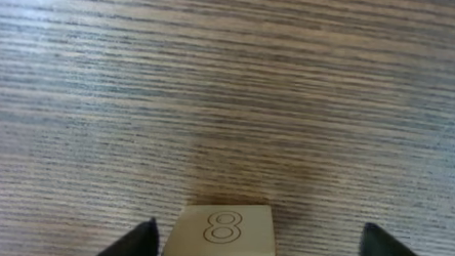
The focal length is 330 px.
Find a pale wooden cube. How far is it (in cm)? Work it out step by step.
Pixel: (219, 249)
Opposite edges: (163, 253), (275, 253)
Size in the image = 275 - 163 = 112 px
Actual size ≈ 2.9 cm
Depth = focal length × actual size / size in the image = 330 × 2.9 / 112 = 8.5 cm
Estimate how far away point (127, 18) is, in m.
0.103
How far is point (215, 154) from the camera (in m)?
0.111
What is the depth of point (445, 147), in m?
0.112
